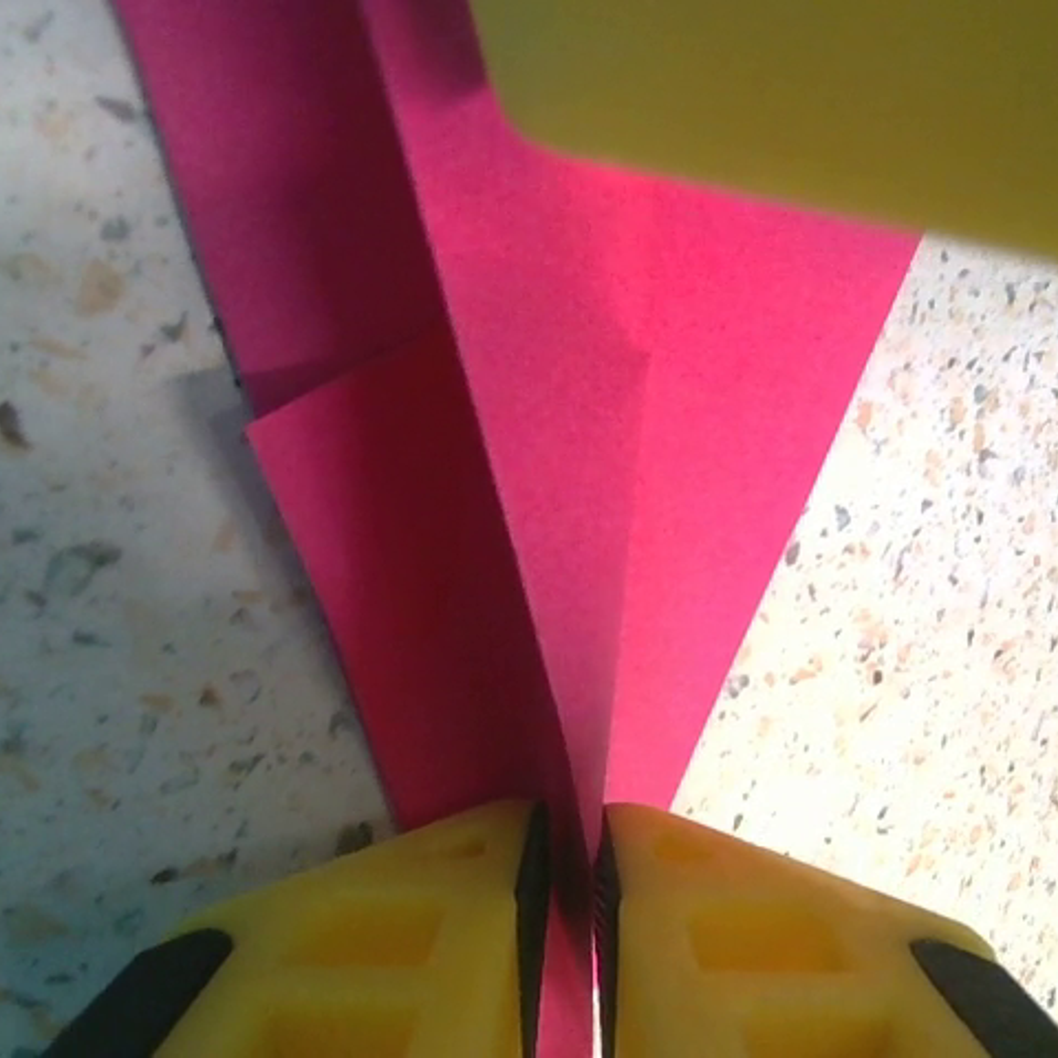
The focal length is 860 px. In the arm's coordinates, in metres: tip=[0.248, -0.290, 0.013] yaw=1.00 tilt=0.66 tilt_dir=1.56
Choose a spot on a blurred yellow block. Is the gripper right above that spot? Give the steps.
Blurred yellow block: pixel (867, 111)
Going straight down, the gripper lands at: (569, 843)
Offset right in the image ≈ -0.020 m (measured parallel to the ground, though from here the point appears right of the landing spot)
Offset up in the image ≈ 0.057 m
Image right, in the arm's axes = (cos(yaw), sin(yaw)) = (cos(1.00), sin(1.00)) = (0.540, 0.841)
Image up, in the arm's axes = (-sin(yaw), cos(yaw)) = (-0.841, 0.540)
Move = offset right × image right + offset up × image up = -0.020 × (0.540, 0.841) + 0.057 × (-0.841, 0.540) = (-0.059, 0.014) m
New position = tip + move = (0.248, -0.290) + (-0.059, 0.014) = (0.189, -0.276) m
Distance to move = √((-0.059)² + 0.014²) = 0.061 m
Lined up (within 0.02 m)? 0.061 ≥ 0.02, so no
